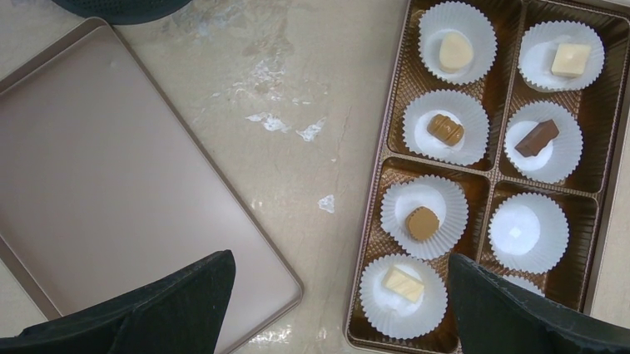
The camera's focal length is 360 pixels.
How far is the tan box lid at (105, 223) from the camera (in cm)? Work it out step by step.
Real size ≈ 21.2 cm
Edges: (21, 285), (205, 151)
Size in the image = √((205 - 21)² + (285 - 151)²) = 228 px
Depth = focal length × real size / size in the image = 360 × 21.2 / 228 = 33.5 cm
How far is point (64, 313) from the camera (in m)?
0.334
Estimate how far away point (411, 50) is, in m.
0.329
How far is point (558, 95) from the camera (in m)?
0.333
